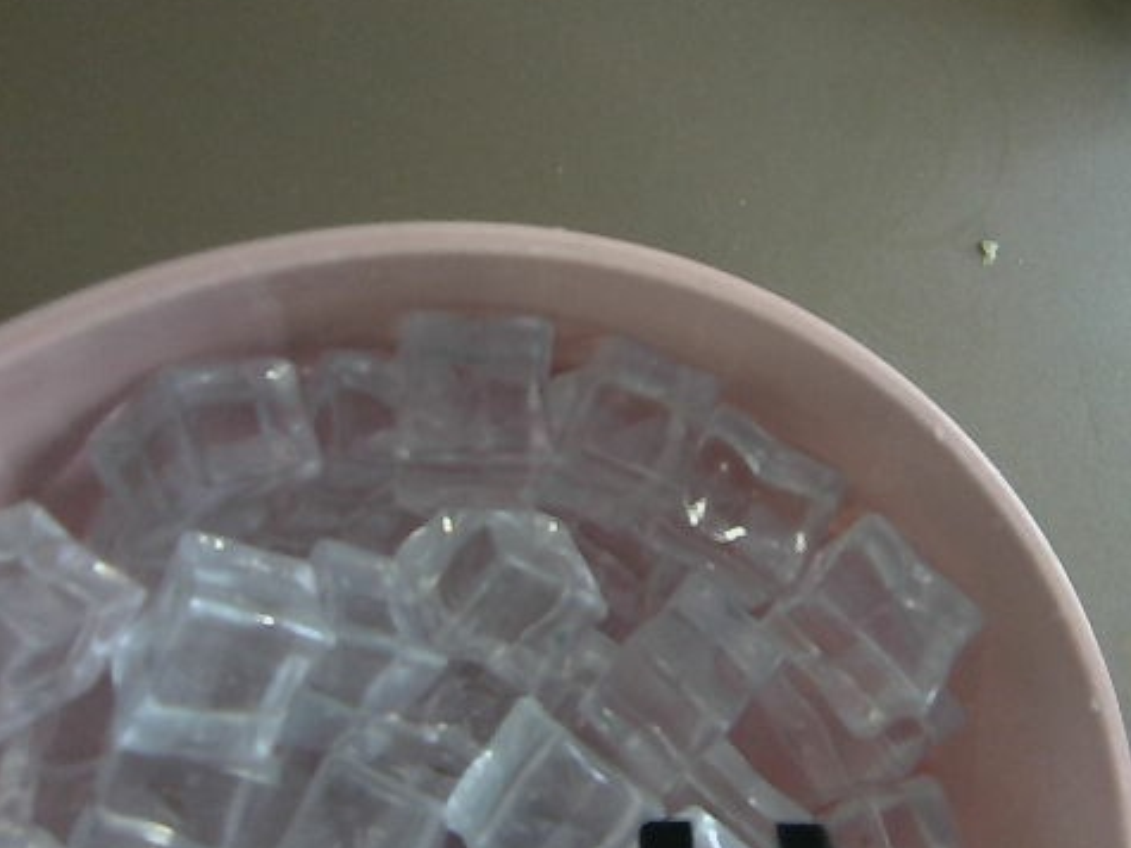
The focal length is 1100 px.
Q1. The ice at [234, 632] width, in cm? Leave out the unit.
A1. 2.3

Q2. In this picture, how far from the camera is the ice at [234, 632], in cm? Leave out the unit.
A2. 15.1

